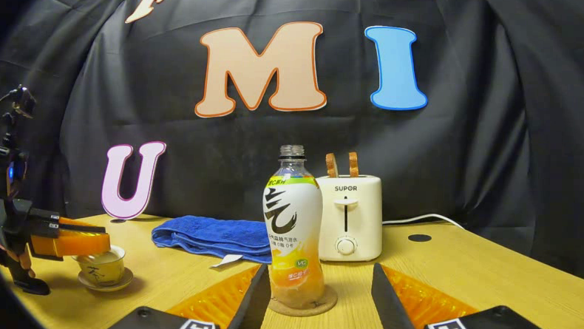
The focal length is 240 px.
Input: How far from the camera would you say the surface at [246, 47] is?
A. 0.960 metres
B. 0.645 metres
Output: B. 0.645 metres
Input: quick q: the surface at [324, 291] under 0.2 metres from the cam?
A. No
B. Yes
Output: A. No
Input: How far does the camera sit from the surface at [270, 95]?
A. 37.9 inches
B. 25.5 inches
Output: B. 25.5 inches
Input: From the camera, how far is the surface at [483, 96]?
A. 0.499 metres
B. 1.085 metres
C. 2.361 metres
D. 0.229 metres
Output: A. 0.499 metres
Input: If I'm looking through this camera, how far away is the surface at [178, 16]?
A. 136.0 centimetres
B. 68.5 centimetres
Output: B. 68.5 centimetres
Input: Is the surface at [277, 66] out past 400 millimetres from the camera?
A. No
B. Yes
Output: B. Yes
